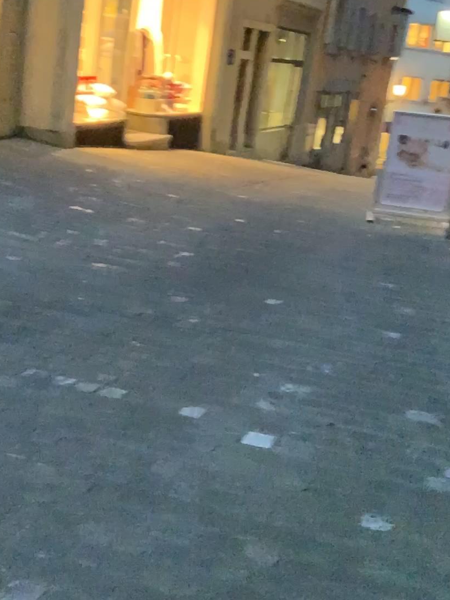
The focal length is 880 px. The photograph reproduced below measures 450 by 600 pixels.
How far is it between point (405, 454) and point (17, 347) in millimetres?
1578

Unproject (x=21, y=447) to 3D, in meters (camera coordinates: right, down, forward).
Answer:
(-0.64, 0.46, 2.72)

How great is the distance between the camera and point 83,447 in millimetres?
2780

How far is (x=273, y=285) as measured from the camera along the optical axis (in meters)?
5.00

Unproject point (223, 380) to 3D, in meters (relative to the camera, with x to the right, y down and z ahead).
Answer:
(0.00, 0.32, 3.47)

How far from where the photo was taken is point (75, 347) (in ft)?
11.9

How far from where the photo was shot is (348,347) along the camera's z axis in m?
4.06

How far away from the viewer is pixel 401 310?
4864mm

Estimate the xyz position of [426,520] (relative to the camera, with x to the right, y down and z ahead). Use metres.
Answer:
(0.58, 0.64, 2.59)

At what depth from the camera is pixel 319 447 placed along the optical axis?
299 cm

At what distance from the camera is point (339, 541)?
2.41m

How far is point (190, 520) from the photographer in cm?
243

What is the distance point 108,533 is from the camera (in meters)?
2.31
